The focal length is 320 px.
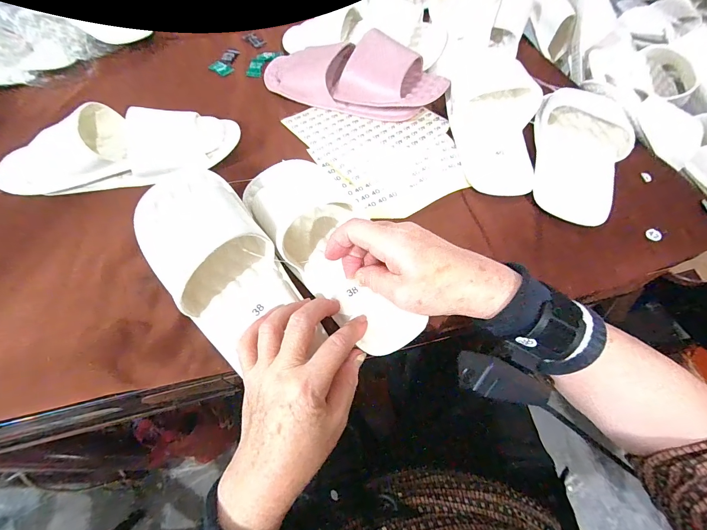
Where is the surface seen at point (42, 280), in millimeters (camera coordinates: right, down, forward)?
(-300, 15, 309)

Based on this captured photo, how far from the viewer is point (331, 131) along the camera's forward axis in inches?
16.70

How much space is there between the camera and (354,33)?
484 mm

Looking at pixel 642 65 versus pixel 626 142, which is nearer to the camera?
pixel 626 142

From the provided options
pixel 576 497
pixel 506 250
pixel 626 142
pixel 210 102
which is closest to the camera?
pixel 506 250

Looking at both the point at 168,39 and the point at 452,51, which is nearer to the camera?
the point at 452,51

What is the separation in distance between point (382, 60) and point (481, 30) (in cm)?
18.6

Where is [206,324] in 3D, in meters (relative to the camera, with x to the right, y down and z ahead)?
(-0.125, 0.051, 0.273)

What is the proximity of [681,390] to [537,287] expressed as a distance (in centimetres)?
11.9

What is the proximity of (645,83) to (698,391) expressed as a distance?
21.42 inches

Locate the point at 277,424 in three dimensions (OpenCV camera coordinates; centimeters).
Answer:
(-5.1, 10.6, 21.3)

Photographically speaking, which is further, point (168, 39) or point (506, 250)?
point (168, 39)

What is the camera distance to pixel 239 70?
50.0cm

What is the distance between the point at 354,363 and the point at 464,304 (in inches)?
3.89

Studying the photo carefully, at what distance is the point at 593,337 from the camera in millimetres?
223

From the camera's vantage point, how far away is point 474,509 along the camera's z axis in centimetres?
30.9

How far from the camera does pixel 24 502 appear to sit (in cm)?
92.8

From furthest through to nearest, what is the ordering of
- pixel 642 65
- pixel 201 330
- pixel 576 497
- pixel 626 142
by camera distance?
pixel 576 497 → pixel 642 65 → pixel 626 142 → pixel 201 330

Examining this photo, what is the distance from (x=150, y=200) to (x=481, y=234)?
325mm

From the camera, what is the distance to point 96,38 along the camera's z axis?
49.5cm

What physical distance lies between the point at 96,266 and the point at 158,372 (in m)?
0.142

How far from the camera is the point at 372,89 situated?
1.336 ft

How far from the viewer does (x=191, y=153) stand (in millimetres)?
369
